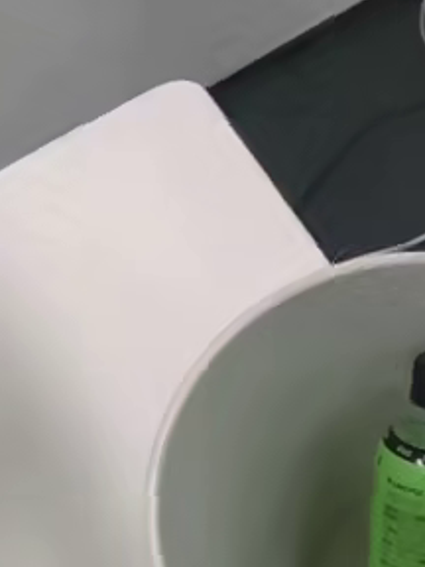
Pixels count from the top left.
Input: Give the depth of the spot at (178,237) relative to the camera.
[A] 327 centimetres [B] 70 centimetres [C] 33 centimetres [D] 152 centimetres
Output: B
Input: Say the depth of the spot at (73,36).
[A] 170 centimetres [B] 90 centimetres
Output: A
Input: What distance separates the spot at (148,256) from the camera?
[A] 48 centimetres [B] 70 centimetres [C] 101 centimetres [D] 145 centimetres
Output: B
Input: How much distance separates the camera from the spot at (85,375)?
[A] 65 centimetres [B] 35 centimetres
Output: A
Input: how far between the spot at (73,36) and the spot at (148,256)
[A] 114 centimetres [B] 179 centimetres
Output: A
Input: Would you say the spot at (242,329) is behind the spot at (101,148), depth-wise, from the camera's view?
[A] Yes [B] No
Output: B
Input: depth from camera for the spot at (146,459)
[A] 141 centimetres [B] 91 centimetres [C] 219 centimetres [D] 58 centimetres
Output: D
